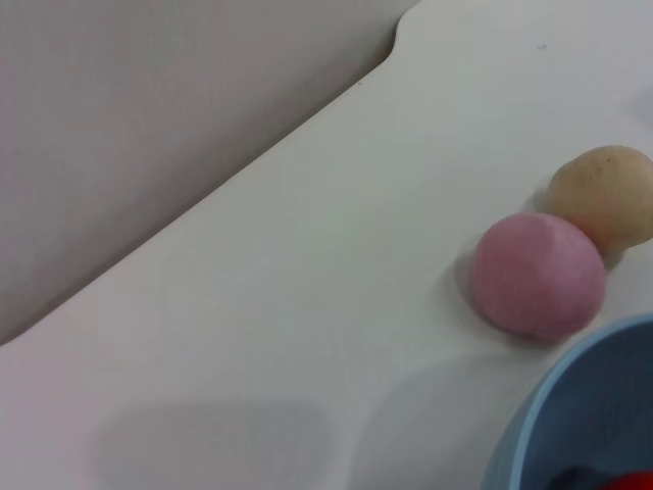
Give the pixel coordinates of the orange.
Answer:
(626,480)

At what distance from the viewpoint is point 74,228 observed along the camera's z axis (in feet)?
1.132

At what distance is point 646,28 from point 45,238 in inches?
17.06

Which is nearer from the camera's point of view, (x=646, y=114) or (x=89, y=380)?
(x=89, y=380)

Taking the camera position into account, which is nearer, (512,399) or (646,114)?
(512,399)

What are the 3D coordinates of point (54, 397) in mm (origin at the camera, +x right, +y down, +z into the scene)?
(-124, 70, 294)

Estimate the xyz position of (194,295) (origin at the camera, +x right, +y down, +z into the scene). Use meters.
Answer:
(-0.066, 0.025, 0.327)

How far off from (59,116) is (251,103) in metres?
0.131

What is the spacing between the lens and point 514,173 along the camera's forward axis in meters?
0.376

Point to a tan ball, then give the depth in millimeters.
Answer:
(604,193), 317 millimeters

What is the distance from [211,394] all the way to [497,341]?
0.466ft

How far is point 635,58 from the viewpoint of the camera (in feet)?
1.436

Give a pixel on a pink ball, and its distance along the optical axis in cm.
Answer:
(537,274), 28.8 cm

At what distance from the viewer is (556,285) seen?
28.5 centimetres

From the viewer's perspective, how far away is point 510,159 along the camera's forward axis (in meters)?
0.382

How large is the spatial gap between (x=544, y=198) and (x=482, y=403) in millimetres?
136

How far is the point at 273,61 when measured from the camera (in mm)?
389

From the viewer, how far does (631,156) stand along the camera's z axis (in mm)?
320

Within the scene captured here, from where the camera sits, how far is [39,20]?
26.1 cm
